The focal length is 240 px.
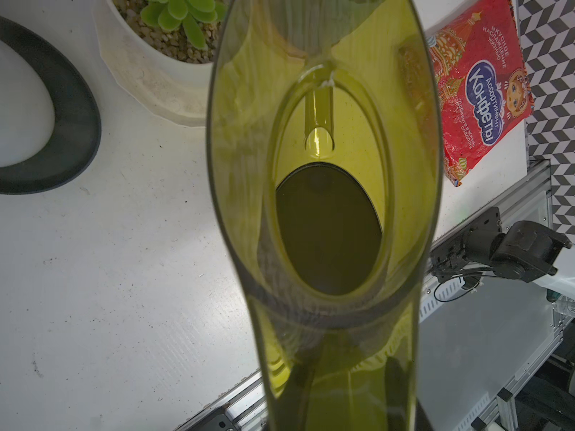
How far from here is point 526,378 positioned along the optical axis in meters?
0.572

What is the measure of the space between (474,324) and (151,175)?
65.4 centimetres

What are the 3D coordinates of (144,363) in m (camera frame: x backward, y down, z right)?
(-0.313, 0.168, -0.169)

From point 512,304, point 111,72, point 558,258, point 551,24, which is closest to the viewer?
point 111,72

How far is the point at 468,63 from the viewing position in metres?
0.351

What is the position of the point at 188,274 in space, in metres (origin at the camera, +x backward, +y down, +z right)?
(-0.315, 0.069, -0.117)

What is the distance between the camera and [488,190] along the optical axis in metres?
0.451

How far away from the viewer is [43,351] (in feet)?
0.938

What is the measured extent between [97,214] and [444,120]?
478 mm

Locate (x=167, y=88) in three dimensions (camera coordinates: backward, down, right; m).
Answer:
(-0.282, -0.124, -0.122)

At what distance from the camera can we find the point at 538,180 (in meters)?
0.483

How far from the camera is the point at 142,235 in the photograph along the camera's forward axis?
297 millimetres

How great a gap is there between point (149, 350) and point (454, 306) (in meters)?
0.531

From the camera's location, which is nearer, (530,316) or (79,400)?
(79,400)

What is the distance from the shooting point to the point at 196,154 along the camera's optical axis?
303 mm

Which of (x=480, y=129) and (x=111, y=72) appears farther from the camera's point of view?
(x=480, y=129)

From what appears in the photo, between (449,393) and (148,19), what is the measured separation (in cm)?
74.1

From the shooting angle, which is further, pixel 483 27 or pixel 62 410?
pixel 483 27

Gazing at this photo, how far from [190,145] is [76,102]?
94 mm

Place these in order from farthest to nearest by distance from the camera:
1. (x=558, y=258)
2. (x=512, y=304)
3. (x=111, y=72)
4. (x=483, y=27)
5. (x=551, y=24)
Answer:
(x=512, y=304), (x=551, y=24), (x=483, y=27), (x=558, y=258), (x=111, y=72)

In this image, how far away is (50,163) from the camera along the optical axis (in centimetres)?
26.3

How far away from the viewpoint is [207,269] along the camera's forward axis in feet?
1.051

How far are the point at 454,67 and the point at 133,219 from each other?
0.482m
